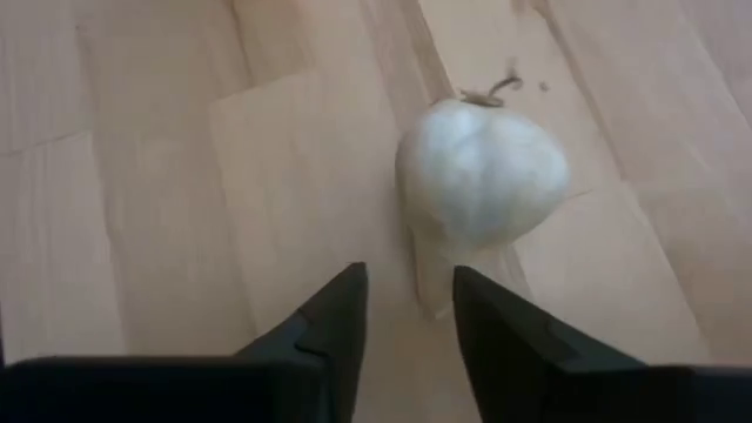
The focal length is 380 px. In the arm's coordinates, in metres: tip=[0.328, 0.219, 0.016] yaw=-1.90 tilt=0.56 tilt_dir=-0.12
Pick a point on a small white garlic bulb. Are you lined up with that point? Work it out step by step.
Small white garlic bulb: at (482, 173)
Going straight down, the gripper lands at: (419, 278)
Error right in the picture ≈ 0.018 m
Error up in the picture ≈ 0.027 m
Picture right, in the arm's axes = (cos(yaw), sin(yaw)) = (cos(-1.90), sin(-1.90)) = (-0.323, -0.946)
Picture up, in the arm's axes = (-sin(yaw), cos(yaw)) = (0.946, -0.323)
Move = error right × picture right + error up × picture up = 0.018 × (-0.323, -0.946) + 0.027 × (0.946, -0.323) = (0.020, -0.026) m
New position = tip + move = (0.328, 0.219) + (0.020, -0.026) = (0.348, 0.193) m
Distance to move = √(0.020² + (-0.026)²) = 0.033 m
Lined up (within 0.02 m)? 0.033 ≥ 0.02, so no
